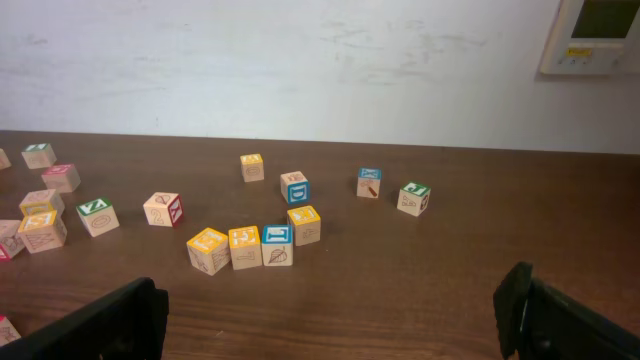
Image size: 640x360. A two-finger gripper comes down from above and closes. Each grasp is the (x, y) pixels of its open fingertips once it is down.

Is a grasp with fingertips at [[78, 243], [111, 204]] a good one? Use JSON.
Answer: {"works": true}

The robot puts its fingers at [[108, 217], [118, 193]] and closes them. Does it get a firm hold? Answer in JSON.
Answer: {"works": false, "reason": "finger_hits_object"}

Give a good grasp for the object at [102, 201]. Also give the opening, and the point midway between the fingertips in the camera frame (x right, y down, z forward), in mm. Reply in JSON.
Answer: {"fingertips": [[75, 229], [123, 213]], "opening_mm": 52, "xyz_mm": [-264, 52, 392]}

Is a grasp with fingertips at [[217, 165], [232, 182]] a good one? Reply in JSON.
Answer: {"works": false, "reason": "misses"}

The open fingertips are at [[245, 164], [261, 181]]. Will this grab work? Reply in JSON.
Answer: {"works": true}

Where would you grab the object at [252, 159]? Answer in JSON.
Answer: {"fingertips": [[237, 174], [268, 171]]}

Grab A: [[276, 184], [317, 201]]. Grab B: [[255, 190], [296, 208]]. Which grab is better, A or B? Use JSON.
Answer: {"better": "A", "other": "slips"}

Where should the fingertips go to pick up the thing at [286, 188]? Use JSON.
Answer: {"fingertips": [[276, 197], [312, 189]]}

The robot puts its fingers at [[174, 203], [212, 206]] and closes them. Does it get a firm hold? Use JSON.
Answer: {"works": false, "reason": "slips"}

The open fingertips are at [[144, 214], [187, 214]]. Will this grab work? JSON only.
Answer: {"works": true}

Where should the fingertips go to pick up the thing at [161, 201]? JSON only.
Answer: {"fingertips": [[139, 227], [189, 204]]}

